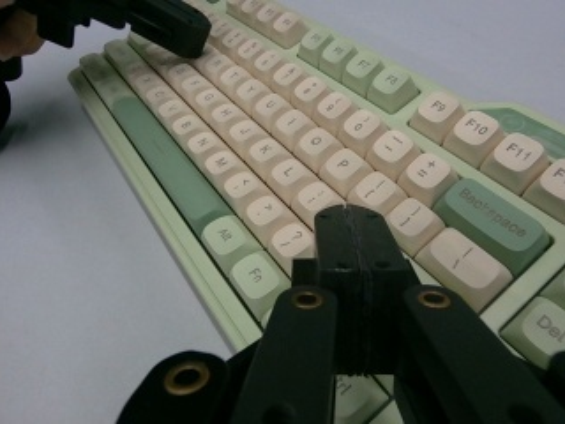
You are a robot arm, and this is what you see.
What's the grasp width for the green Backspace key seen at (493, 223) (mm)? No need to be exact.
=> About 18 mm
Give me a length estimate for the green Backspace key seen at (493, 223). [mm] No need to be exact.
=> About 36 mm
